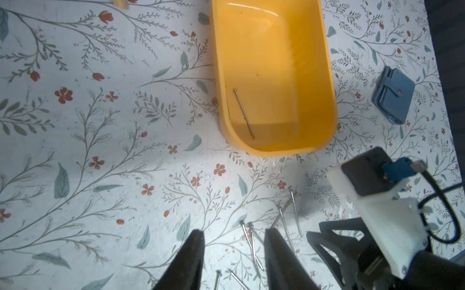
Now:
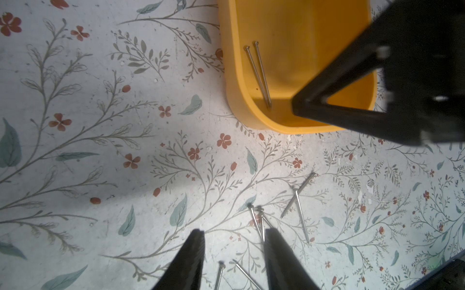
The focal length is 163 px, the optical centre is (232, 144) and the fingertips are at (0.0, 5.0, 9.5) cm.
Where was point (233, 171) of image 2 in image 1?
[227, 194]
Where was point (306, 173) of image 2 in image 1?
[290, 193]
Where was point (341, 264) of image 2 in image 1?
[325, 273]
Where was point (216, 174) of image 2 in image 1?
[213, 197]
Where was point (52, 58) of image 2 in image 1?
[92, 116]
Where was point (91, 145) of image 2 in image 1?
[118, 179]
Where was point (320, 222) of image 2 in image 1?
[304, 236]
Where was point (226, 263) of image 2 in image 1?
[223, 272]
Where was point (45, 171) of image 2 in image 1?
[85, 200]
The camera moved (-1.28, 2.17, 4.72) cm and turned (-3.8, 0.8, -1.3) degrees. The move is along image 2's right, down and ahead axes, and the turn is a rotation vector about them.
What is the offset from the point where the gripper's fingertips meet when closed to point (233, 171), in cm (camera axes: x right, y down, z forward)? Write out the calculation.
Match in image 1: (227, 194)
Lens distortion: small, but non-square pixels can throw off triangulation
Estimated depth ≈ 18.7 cm
Right of the camera ≈ 0.1 cm
Down from the camera ≈ 2.9 cm
From the fingertips = (right, down, depth) − fingertips = (0.1, 2.9, 18.7) − (0.0, 5.0, 9.5) = (0.1, -2.1, 9.2) cm
Would the fingertips close on that exact spot? no
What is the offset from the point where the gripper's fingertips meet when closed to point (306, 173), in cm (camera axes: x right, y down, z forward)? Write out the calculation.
Match in image 1: (290, 193)
Lens distortion: small
Corrected for the turn = (290, 193) rotated by (3.8, -0.8, 1.3) degrees = (285, 182)
Disparity in x = 285 − 306 = -21 px
Pixels from centre = 285 − 232 = 53 px
Depth = (focal length × move right − pixels from centre × move ahead) ÷ disparity = (163 × (-1.28) − 53 × 4.72) ÷ (-21) = (-208.64 − 250.16) ÷ (-21) = -458.8 ÷ (-21) = 21.8 cm
Right of the camera ≈ 10.0 cm
Down from the camera ≈ 3.6 cm
From the fingertips = (right, down, depth) − fingertips = (10.0, 3.6, 21.8) − (0.0, 5.0, 9.5) = (10.0, -1.4, 12.3) cm
Would the fingertips close on that exact spot? no
